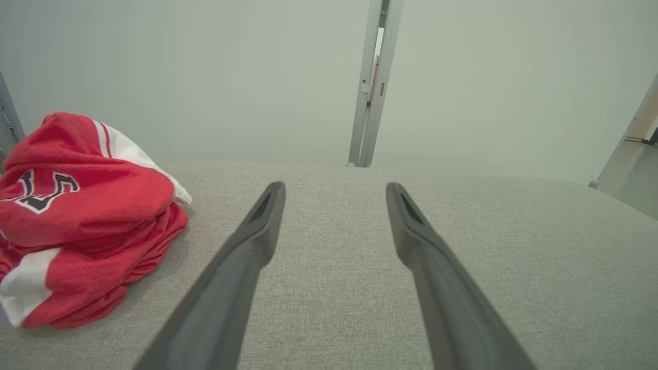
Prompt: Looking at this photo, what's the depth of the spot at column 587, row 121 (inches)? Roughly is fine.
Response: 32 inches

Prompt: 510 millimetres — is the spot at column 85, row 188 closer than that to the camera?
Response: yes

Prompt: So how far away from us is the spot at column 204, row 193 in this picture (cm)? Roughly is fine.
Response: 36 centimetres

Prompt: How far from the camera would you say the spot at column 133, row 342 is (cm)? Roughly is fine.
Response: 19 centimetres

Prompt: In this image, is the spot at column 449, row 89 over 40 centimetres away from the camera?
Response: yes

